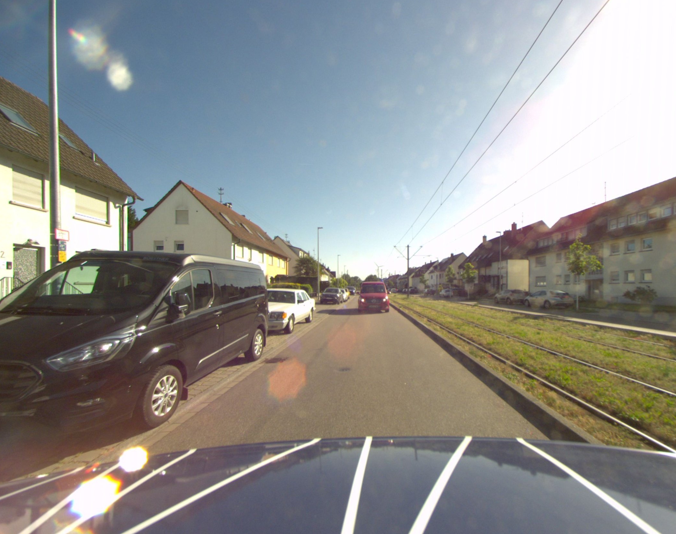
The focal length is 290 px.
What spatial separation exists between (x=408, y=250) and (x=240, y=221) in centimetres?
2071

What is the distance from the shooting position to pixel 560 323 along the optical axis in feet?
39.0

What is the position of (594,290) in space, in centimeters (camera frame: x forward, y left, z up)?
(2740, -2648, -234)

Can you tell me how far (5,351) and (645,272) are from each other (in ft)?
112

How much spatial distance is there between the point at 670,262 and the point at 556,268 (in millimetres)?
13514

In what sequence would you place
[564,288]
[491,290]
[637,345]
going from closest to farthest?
[637,345] < [564,288] < [491,290]

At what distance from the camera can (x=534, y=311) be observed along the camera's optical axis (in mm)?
19863

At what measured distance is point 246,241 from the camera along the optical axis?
2876cm

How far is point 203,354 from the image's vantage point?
14.3 feet

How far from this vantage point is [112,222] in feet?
49.9

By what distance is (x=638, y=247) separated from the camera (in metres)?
22.5

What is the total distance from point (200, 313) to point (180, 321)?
93 centimetres

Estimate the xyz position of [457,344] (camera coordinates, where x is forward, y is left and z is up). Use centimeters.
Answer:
(794, -344, -222)

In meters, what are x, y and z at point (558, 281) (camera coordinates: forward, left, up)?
(32.72, -26.75, -1.66)

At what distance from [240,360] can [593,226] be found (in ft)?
122

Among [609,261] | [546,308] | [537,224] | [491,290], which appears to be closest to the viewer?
[546,308]

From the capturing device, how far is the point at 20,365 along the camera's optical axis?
268cm

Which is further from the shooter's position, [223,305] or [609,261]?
[609,261]

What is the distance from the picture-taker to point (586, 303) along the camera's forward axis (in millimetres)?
24348

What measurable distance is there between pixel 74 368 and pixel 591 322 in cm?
1781

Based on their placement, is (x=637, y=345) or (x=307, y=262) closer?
(x=637, y=345)

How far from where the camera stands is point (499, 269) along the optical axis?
1910 inches

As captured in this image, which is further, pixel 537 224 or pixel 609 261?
pixel 537 224
